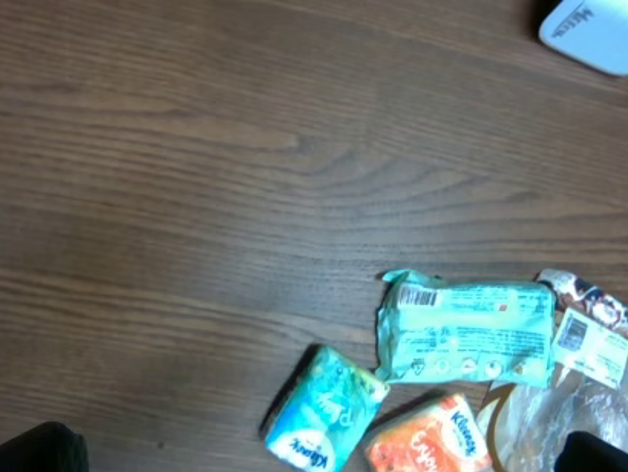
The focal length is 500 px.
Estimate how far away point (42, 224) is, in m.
0.312
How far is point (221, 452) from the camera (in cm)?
32.7
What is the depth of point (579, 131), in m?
0.380
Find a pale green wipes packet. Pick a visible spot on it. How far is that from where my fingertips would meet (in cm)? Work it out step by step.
Where the fingertips would meet: pixel (311, 453), depth ≈ 9.5 cm
Pale green wipes packet: pixel (464, 331), depth ≈ 33.1 cm
Ahead = object depth − fingertip depth = 33.1 − 9.5 = 23.6 cm
Right of the fingertips ≈ 10.0 cm
Down from the fingertips ≈ 0.3 cm
Distance = √(ahead² + right² + down²) = √(23.6² + 10.0² + 0.3²) = 25.6 cm
